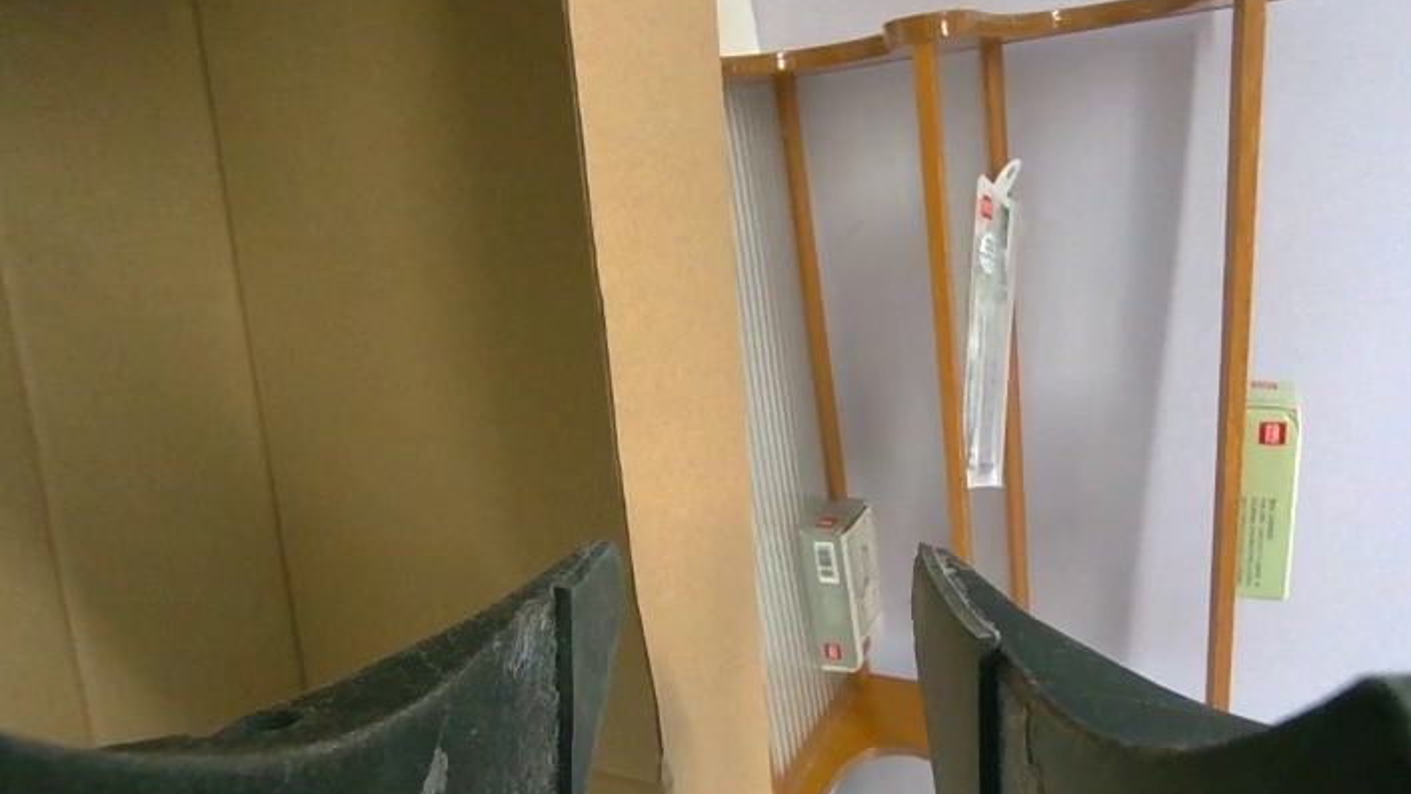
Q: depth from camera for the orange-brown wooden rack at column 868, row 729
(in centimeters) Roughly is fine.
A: I'd estimate 67 centimeters.
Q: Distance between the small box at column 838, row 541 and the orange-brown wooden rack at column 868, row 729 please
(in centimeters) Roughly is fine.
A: My estimate is 17 centimeters.
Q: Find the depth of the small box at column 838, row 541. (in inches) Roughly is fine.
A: Approximately 24 inches.
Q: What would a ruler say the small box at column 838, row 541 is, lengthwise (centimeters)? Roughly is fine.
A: Around 12 centimeters, longest side.
